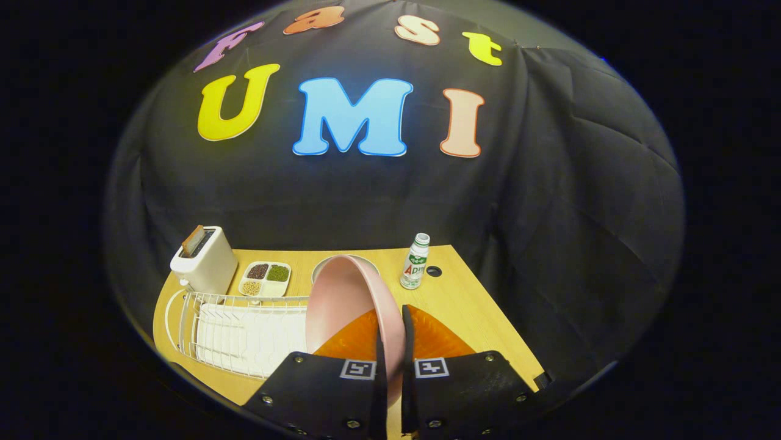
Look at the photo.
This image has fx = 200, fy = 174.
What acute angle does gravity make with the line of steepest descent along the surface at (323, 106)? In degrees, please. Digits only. 3
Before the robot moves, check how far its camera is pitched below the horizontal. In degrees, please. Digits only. 28
